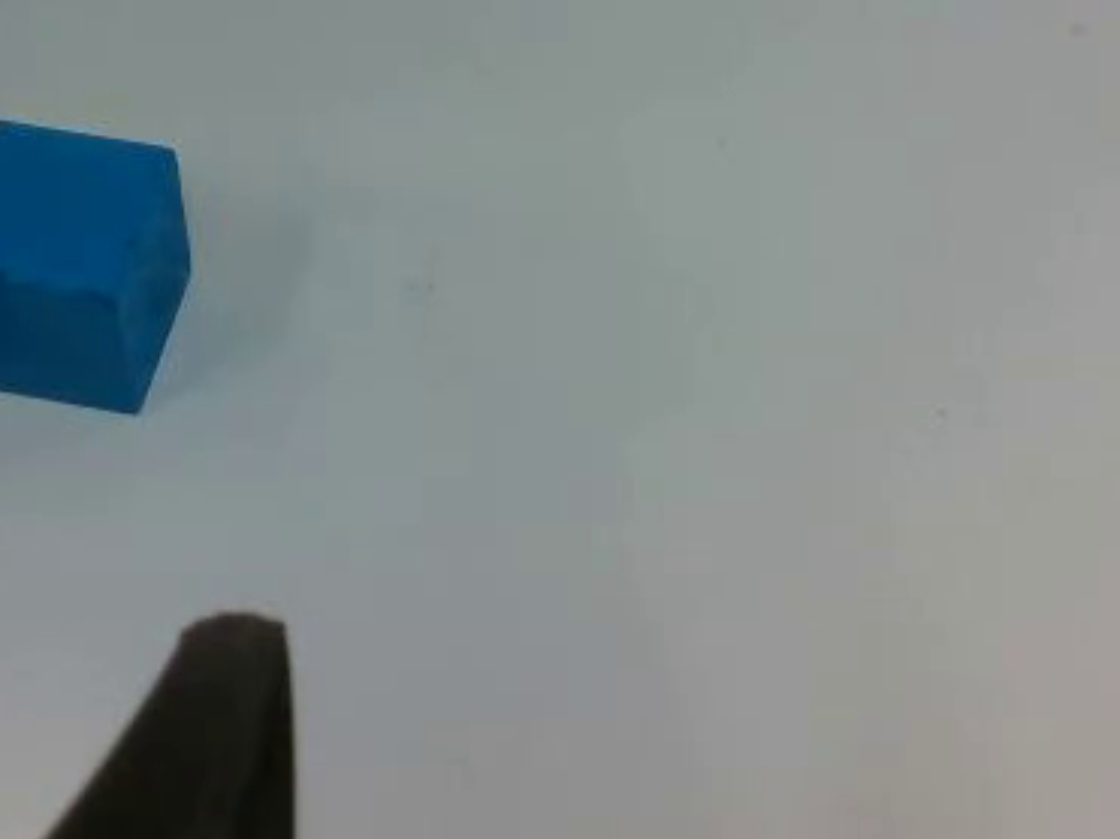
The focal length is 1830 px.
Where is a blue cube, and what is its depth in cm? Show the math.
Position in the image: (55, 264)
Edge pixels: (32, 393), (78, 134)
Span in the image = sqrt((78 - 32)^2 + (393 - 134)^2) = 263 px
Actual span ≈ 6.7 cm
Depth = focal length * actual span / span in the image = 1830 * 6.7 / 263 = 46.6 cm
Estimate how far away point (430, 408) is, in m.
0.468
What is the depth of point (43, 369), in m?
0.461
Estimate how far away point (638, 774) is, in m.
0.406
